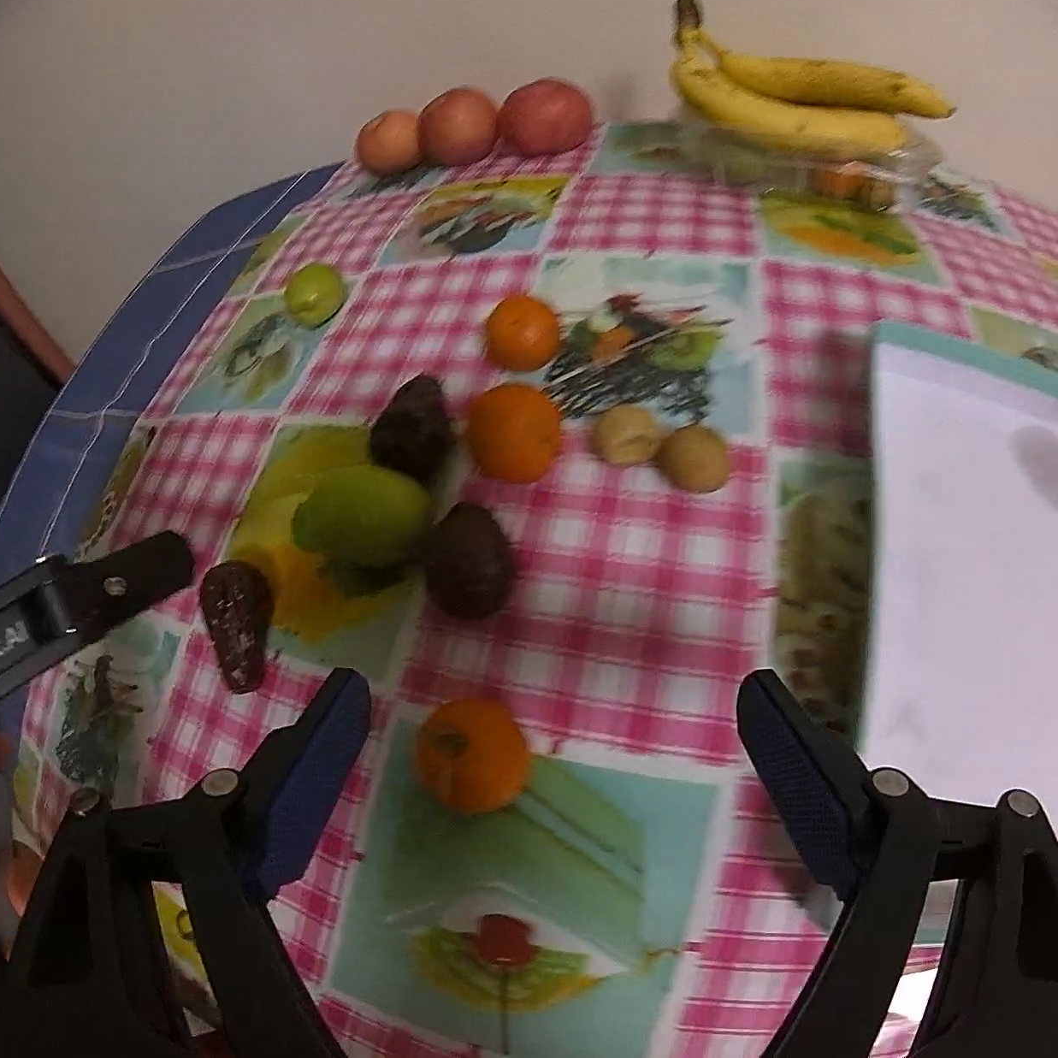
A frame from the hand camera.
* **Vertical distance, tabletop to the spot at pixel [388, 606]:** 0.00 metres
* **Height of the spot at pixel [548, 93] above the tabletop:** 0.06 metres
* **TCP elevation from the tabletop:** 0.05 metres
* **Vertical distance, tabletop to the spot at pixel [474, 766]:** 0.03 metres
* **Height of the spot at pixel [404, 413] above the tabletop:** 0.03 metres
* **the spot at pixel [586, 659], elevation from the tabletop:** 0.00 metres
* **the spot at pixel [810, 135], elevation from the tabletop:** 0.06 metres
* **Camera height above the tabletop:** 0.18 metres
